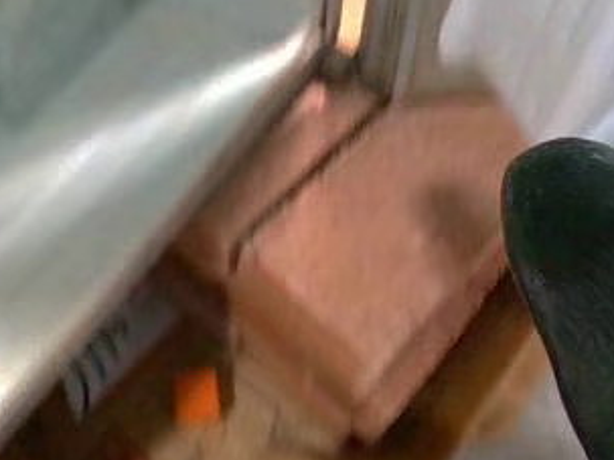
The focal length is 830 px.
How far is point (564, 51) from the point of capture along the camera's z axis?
0.302 metres

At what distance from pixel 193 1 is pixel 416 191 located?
0.155 metres

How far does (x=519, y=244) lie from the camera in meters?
0.106

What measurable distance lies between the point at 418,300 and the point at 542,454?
0.226 meters

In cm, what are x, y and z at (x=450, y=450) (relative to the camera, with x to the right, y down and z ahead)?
(8.3, 13.0, 52.5)

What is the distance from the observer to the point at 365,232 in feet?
1.444

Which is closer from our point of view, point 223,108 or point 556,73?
point 556,73

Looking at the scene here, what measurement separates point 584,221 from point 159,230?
0.983 feet

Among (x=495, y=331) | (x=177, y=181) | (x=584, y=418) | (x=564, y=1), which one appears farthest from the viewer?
(x=495, y=331)

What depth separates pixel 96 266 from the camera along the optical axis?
35.8cm

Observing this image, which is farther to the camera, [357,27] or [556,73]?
[357,27]

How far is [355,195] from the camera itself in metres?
0.448

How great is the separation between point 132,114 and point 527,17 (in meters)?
0.183

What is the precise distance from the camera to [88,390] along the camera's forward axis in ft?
1.895

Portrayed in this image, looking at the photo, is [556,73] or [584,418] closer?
[584,418]

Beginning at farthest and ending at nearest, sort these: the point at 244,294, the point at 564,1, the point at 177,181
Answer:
the point at 244,294
the point at 177,181
the point at 564,1

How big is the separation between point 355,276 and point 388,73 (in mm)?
106

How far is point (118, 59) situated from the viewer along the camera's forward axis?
40.3 cm

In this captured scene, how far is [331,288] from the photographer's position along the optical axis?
0.424 m

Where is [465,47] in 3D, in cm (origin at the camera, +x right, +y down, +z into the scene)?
(7.2, -8.4, 38.9)

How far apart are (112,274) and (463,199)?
0.634 ft

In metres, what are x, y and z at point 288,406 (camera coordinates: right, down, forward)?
(-0.014, 0.114, 0.560)

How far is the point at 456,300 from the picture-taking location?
468 mm
